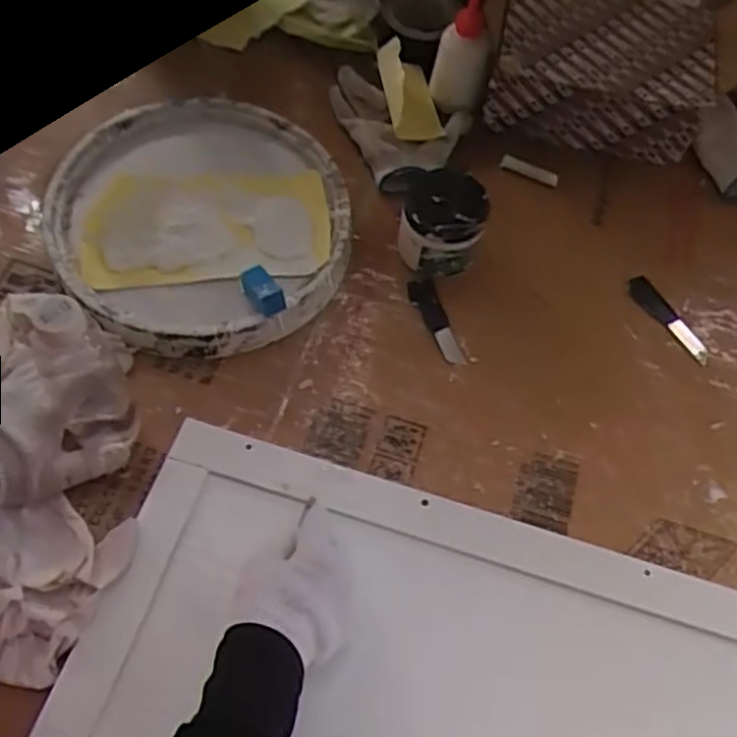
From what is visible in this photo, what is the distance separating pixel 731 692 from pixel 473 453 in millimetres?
268

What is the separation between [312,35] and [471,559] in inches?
29.35

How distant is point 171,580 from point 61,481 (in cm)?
12.7

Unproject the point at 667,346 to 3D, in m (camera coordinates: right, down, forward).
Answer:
(0.286, -0.021, 0.690)

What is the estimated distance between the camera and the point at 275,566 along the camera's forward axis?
0.52 meters

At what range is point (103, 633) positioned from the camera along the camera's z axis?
0.56 metres

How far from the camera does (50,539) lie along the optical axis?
583 millimetres

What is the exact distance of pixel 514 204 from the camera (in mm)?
787

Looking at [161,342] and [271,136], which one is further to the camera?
[271,136]

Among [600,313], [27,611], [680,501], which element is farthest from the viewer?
[600,313]

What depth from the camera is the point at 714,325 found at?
2.532 ft

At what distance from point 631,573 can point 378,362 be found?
285mm

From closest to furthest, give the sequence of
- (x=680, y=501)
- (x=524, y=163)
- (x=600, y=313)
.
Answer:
(x=680, y=501) < (x=600, y=313) < (x=524, y=163)

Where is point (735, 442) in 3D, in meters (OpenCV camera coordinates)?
(0.330, 0.067, 0.651)

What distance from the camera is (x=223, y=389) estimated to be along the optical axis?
66.9 cm

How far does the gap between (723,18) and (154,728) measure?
0.79 metres

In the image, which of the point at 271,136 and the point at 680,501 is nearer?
the point at 680,501

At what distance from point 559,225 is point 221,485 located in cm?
43.9

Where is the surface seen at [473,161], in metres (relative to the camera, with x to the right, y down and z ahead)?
(0.117, -0.232, 0.809)

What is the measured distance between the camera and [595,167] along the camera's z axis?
0.76 m

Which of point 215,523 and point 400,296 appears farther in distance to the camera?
point 400,296

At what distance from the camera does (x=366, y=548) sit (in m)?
0.59

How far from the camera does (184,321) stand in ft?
2.18
